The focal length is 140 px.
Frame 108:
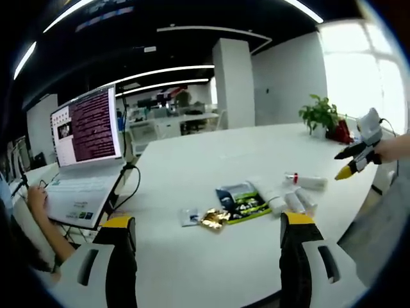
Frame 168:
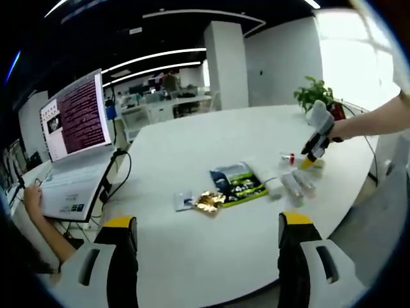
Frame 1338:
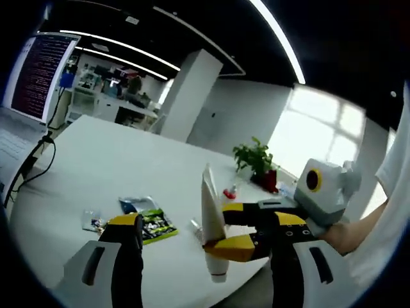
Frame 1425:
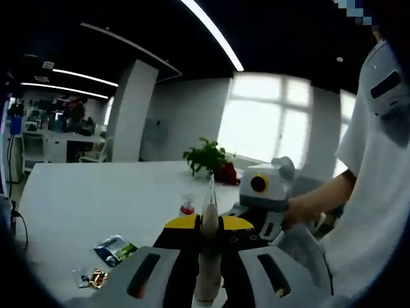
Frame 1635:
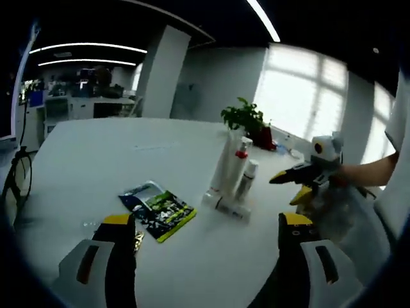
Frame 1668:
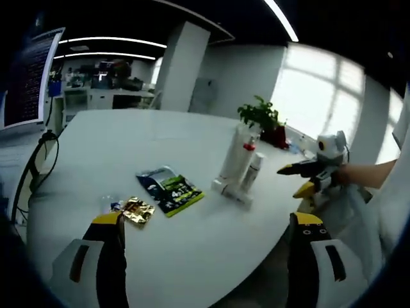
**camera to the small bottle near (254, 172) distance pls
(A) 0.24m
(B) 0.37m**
(B)

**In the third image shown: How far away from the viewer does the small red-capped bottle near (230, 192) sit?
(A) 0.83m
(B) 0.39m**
(B)

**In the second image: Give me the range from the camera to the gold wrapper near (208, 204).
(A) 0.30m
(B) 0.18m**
(A)

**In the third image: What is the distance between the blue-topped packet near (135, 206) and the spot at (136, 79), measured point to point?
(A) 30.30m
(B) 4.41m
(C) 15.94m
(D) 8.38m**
(B)

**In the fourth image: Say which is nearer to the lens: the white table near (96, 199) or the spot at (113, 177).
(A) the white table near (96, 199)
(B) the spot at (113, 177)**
(A)

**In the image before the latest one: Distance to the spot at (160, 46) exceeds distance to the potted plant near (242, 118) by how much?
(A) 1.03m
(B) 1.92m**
(A)

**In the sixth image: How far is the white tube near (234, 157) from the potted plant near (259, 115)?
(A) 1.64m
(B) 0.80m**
(B)

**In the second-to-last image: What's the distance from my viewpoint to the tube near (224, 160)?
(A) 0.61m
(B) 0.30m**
(B)

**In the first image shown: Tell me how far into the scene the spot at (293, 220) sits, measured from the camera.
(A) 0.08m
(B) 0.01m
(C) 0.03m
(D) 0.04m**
(A)

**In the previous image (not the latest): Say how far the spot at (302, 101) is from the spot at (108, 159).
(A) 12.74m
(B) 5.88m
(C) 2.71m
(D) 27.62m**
(C)

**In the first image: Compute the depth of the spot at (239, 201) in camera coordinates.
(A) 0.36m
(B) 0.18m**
(A)

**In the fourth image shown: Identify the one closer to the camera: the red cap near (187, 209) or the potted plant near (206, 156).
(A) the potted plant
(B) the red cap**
(B)

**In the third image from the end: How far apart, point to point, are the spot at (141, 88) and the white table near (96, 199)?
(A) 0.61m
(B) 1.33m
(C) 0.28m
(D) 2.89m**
(D)

